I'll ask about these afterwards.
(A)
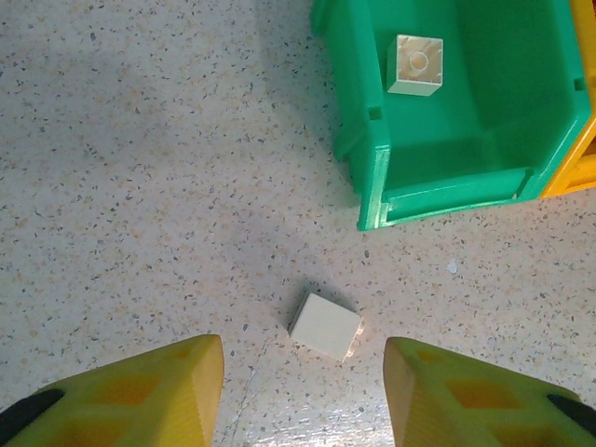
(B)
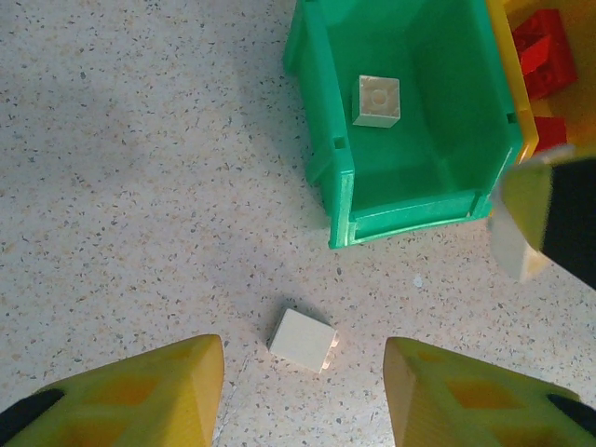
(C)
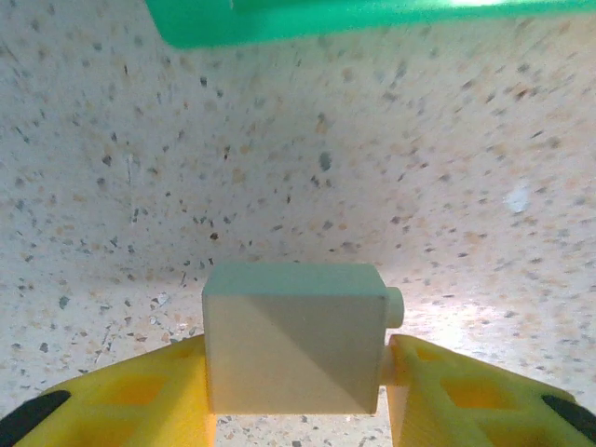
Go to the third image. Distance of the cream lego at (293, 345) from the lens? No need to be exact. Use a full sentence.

From where the picture was taken, the cream lego at (293, 345) is about 3 in away.

